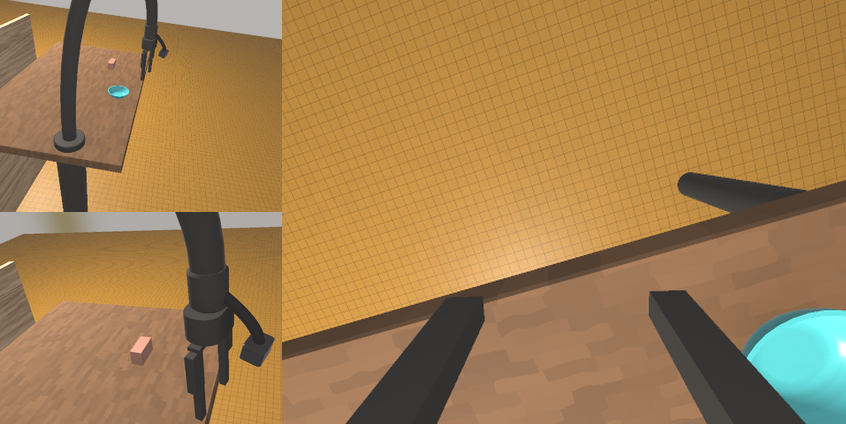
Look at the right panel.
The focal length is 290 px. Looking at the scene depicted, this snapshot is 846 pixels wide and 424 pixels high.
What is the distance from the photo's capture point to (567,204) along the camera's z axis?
1.118 metres

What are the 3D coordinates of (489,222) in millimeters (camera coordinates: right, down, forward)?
(-294, 41, 1145)

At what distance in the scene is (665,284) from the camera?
0.168m

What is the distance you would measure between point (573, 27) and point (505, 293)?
1.072m

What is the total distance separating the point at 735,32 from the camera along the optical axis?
3.217 feet

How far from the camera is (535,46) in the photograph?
1013 mm

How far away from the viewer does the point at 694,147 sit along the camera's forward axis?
1.059 metres

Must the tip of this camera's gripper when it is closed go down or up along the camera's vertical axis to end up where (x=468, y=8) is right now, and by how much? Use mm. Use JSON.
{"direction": "up", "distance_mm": 737}

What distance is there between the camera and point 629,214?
3.664ft

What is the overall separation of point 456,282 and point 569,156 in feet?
2.267

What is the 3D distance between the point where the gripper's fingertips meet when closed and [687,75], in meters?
1.120

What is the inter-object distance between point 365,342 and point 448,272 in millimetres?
1082

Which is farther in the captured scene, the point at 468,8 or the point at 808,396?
the point at 468,8

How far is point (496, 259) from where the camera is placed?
3.855 ft

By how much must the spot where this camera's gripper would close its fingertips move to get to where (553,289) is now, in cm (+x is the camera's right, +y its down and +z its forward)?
(-0.7, 0.9, 5.7)

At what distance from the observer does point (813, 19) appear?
0.964m

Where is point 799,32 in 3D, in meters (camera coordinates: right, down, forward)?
(0.794, -0.601, 0.973)

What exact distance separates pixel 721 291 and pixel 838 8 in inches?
52.76

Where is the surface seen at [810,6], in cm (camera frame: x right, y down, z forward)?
(81.7, -67.9, 95.6)

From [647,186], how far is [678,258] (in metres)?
0.969

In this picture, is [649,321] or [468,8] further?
[468,8]

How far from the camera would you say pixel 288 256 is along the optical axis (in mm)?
1209

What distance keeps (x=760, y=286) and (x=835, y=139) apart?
125.7cm
